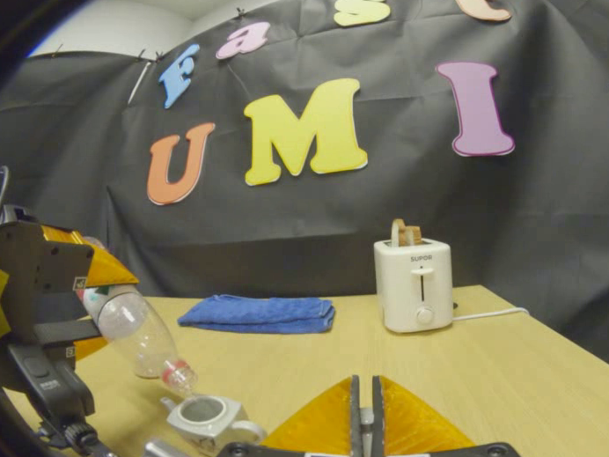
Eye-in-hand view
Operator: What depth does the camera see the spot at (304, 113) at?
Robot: 78.6 centimeters.
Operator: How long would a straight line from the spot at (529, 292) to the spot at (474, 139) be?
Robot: 45.6 centimeters.
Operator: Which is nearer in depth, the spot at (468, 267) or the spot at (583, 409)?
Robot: The spot at (583, 409).
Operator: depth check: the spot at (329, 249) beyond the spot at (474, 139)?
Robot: Yes.
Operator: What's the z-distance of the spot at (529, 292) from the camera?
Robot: 54.7 centimeters.
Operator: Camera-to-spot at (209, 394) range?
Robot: 30.8 centimeters.
